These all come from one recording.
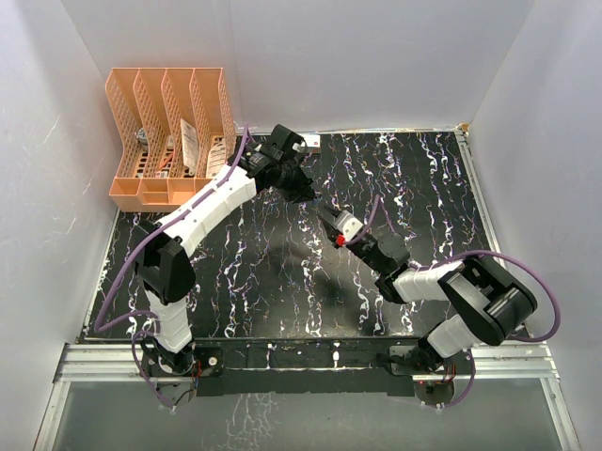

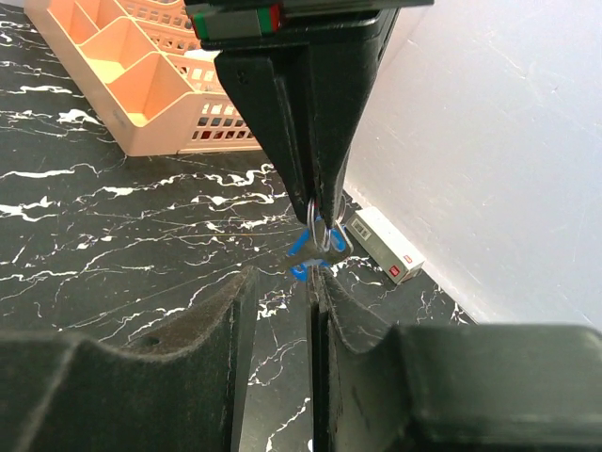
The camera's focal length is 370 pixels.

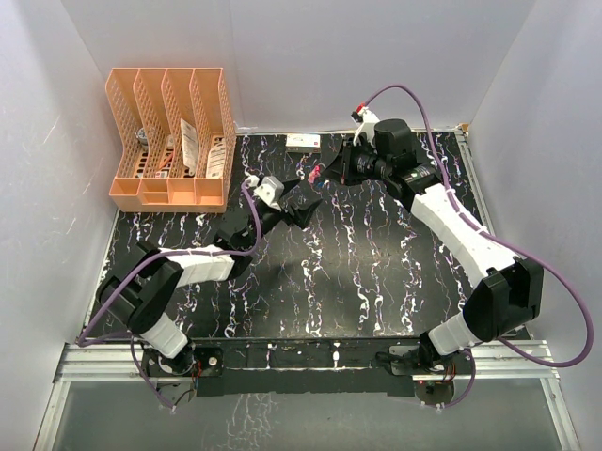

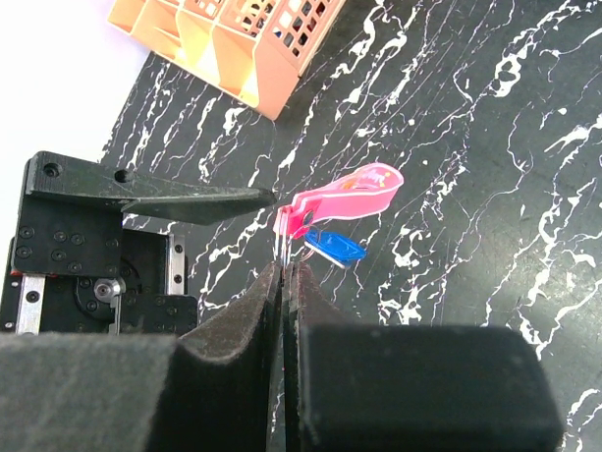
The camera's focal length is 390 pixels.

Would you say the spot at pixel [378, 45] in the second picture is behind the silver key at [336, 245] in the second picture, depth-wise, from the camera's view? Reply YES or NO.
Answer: NO.
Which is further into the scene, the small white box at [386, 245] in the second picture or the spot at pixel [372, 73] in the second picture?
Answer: The small white box at [386, 245] in the second picture.
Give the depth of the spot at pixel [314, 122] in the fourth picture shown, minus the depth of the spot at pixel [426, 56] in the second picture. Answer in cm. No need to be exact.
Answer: -7 centimetres.
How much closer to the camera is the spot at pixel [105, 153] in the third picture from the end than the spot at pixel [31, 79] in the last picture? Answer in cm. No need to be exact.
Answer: 19 centimetres.
